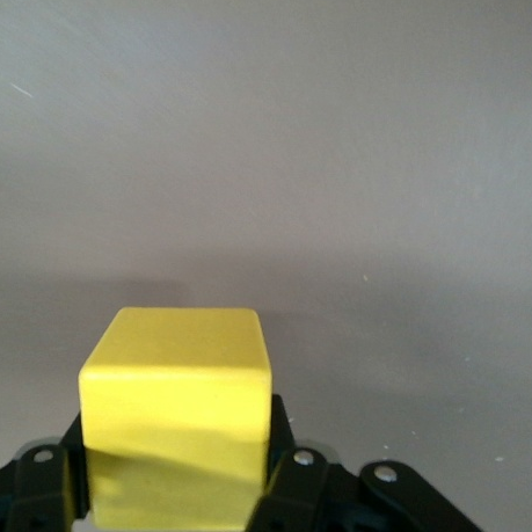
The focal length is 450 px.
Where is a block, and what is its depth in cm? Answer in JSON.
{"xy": [175, 380], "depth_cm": 11.3}
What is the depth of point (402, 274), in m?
0.21
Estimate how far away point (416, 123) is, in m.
0.20
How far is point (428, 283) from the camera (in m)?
0.21
